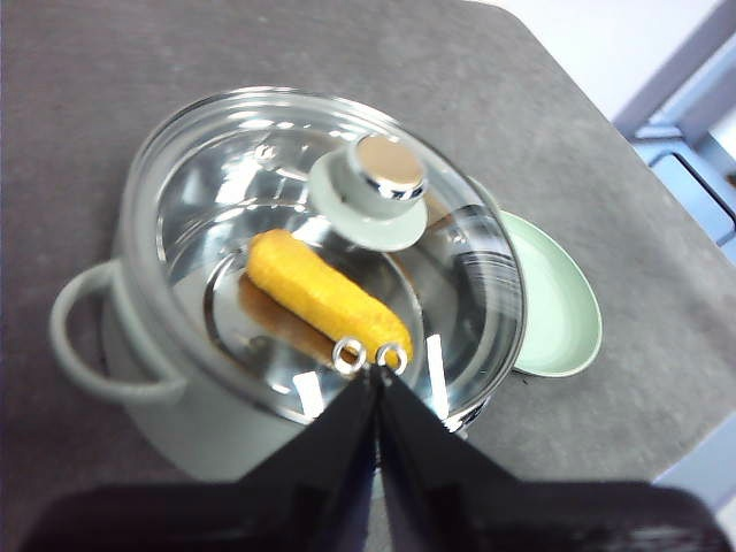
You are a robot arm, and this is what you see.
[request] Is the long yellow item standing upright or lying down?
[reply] It is lying down.
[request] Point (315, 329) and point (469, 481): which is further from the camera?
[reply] Point (315, 329).
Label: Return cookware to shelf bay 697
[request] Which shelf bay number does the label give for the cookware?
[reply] Bay 697
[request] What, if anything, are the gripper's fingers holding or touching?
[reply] The fingers are at the near rim of the glass lid, but it isn't clear that they are gripping it.
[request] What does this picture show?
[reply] A dark gripper reaches toward a pale pot with a clear glass lid and a long yellow item visible in it, with a light green dish beside it on a dark surface.
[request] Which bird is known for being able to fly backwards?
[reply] The hummingbird can fly backwards.
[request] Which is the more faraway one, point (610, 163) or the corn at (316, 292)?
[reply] Point (610, 163).
